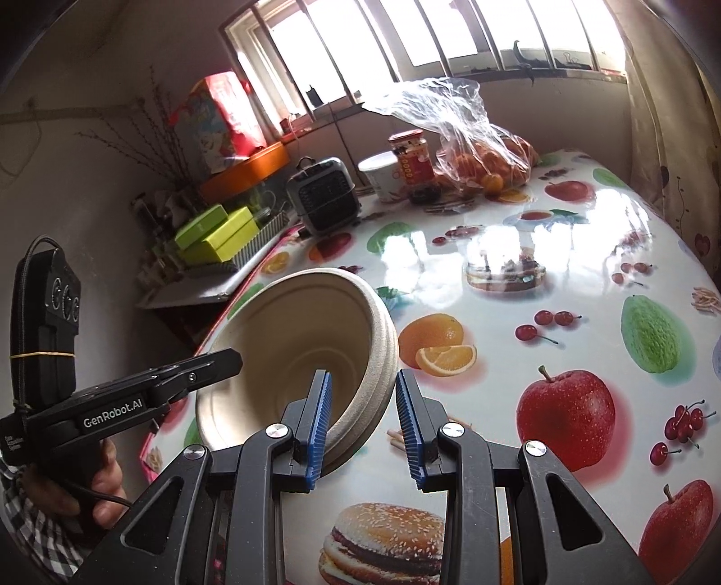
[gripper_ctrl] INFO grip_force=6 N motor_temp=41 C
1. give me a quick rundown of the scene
A table with a glossy fruit-and-burger print cover sits near a barred window, with a jar, a plastic bag of orange-colored round items and a dark boxy device toward the back. In front, a stack of beige bowls is tipped up near the gripper jaws. A second handheld gripper marked GenRobot.AI comes in from the left, held by a person.
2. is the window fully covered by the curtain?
No, daylight is coming through it.
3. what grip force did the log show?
The log shows a grip force of 6 N.
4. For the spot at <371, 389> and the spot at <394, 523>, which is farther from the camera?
the spot at <394, 523>
